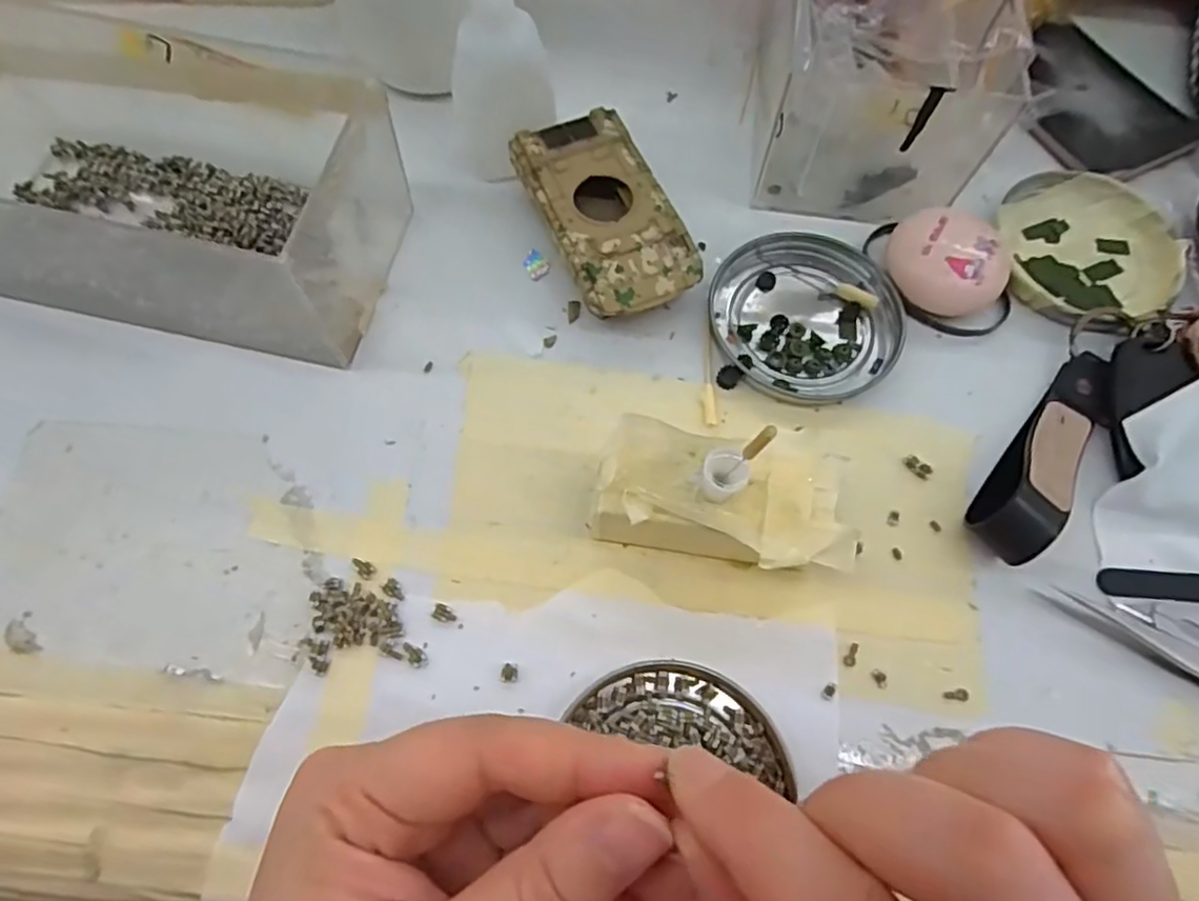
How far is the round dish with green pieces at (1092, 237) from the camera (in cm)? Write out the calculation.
Endpoints: (1007, 243), (1186, 244)
Real size ≈ 7.9 cm
Apparent size = √((1186 − 1007)² + (244 − 243)²) = 179 px
Focal length ≈ 700 px
Distance = focal length × real size ÷ apparent size = 700 × 7.9 ÷ 179 = 30.9 cm
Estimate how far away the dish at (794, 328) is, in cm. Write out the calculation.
Endpoints: (707, 315), (905, 315)
Real size ≈ 8.3 cm
Apparent size = 905 − 707 = 198 px
Distance = focal length × real size ÷ apparent size = 700 × 8.3 ÷ 198 = 29.3 cm
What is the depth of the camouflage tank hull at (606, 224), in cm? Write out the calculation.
Endpoints: (562, 122), (658, 306)
Real size ≈ 8.8 cm
Apparent size = √((658 − 562)² + (306 − 122)²) = 208 px
Distance = focal length × real size ÷ apparent size = 700 × 8.8 ÷ 208 = 29.6 cm
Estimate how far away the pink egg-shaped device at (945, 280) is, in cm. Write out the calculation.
Endpoints: (863, 253), (1008, 253)
Real size ≈ 6.1 cm
Apparent size = 1008 − 863 = 145 px
Distance = focal length × real size ÷ apparent size = 700 × 6.1 ÷ 145 = 29.4 cm
